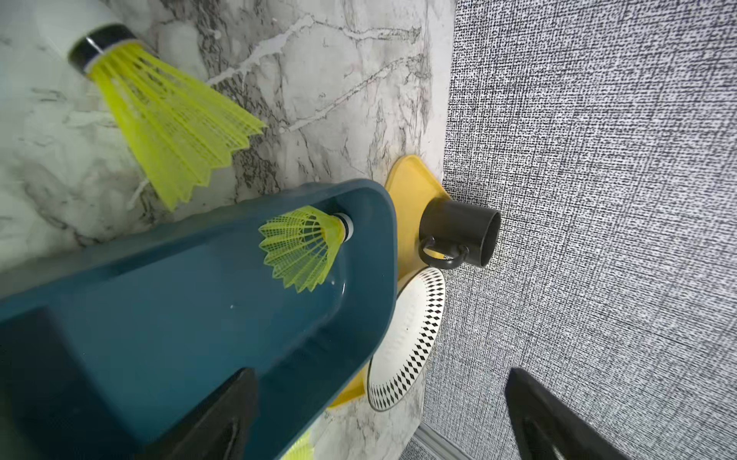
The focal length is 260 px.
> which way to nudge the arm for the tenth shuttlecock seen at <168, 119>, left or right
left
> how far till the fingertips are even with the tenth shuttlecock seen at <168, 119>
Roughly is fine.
6 centimetres
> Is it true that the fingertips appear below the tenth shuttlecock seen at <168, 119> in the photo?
yes
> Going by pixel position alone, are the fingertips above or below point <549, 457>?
above
